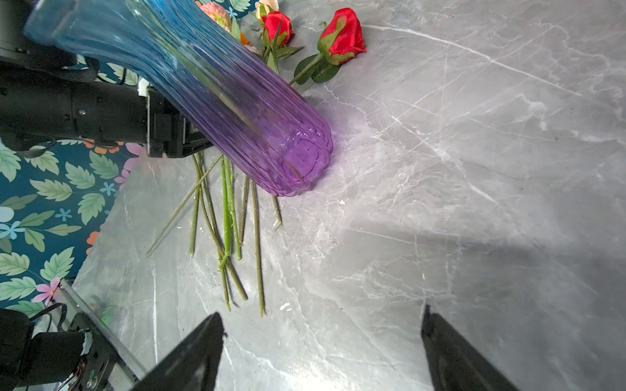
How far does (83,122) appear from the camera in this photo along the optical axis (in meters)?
0.23

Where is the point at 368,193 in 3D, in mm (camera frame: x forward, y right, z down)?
(235, 56, -2)

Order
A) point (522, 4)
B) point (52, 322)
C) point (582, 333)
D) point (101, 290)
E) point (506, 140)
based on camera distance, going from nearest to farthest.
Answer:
1. point (582, 333)
2. point (506, 140)
3. point (522, 4)
4. point (101, 290)
5. point (52, 322)

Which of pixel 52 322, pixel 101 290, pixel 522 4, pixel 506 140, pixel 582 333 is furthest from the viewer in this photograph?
pixel 52 322

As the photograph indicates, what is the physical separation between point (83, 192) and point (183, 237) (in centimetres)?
47.0

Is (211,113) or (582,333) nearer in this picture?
(582,333)

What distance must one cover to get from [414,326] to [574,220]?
123 mm

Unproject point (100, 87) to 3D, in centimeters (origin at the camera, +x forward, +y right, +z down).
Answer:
(23.4, -20.5, -9.8)

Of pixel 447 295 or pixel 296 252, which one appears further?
pixel 296 252

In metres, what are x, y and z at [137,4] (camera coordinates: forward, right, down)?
(0.146, -0.107, -0.109)

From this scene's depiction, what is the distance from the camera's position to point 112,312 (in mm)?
424

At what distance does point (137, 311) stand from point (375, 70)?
1.582 ft

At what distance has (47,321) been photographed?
52.4cm

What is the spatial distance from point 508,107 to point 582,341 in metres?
0.16

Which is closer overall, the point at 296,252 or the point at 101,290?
the point at 296,252

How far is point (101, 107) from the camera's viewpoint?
232 millimetres

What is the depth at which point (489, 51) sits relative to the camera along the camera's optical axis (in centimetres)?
21.9

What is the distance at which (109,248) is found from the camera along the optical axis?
534 mm

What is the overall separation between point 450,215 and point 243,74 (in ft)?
0.65

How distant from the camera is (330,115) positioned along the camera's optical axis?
1.007 ft

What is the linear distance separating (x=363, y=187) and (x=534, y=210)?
5.17 inches

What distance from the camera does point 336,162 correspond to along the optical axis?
0.892 ft

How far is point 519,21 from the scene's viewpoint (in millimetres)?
213
